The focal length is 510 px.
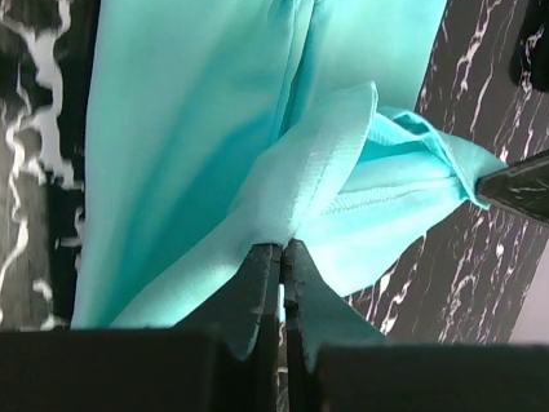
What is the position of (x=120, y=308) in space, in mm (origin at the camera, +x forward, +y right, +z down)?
(234, -70, 46)

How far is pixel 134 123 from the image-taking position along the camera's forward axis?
21.2 centimetres

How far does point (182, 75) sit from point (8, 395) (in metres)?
0.20

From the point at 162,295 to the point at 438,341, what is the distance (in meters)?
0.48

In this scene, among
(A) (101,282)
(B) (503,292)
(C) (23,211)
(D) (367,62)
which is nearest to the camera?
(C) (23,211)

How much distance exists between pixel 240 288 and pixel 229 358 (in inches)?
2.20

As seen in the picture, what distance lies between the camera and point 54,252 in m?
0.22

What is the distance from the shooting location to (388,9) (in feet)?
0.94

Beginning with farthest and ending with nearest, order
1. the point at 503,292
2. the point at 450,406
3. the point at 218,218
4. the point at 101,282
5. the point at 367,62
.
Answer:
the point at 503,292 > the point at 367,62 > the point at 218,218 > the point at 101,282 > the point at 450,406

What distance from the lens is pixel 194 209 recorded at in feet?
0.79

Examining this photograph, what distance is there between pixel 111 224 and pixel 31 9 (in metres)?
0.09

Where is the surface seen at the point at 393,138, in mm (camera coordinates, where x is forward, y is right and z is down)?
(237, 57, -32)

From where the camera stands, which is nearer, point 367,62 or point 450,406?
point 450,406

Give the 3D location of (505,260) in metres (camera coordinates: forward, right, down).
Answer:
(0.631, 0.293, 0.069)

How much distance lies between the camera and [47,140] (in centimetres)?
19.8

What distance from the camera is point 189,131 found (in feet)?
0.75

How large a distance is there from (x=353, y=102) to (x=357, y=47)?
11.0cm

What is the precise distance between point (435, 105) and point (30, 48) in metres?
0.29

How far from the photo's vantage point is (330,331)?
0.08 metres

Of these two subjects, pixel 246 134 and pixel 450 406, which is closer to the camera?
pixel 450 406

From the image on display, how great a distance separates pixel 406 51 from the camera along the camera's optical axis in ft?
1.01

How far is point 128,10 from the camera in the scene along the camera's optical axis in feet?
0.63
